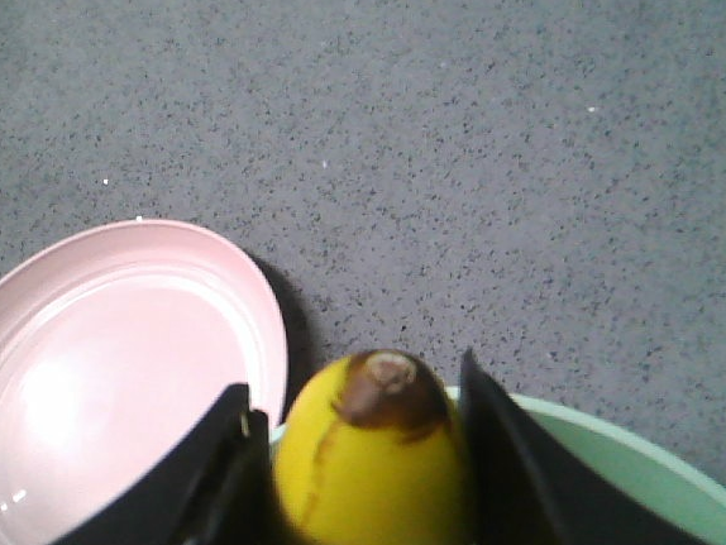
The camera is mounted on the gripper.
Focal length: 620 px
the point at (163,15) depth from viewpoint:
483 millimeters
the point at (306,330) camera range:
308 millimeters
depth diff the point at (4,4) - the point at (181,244):
218 millimeters
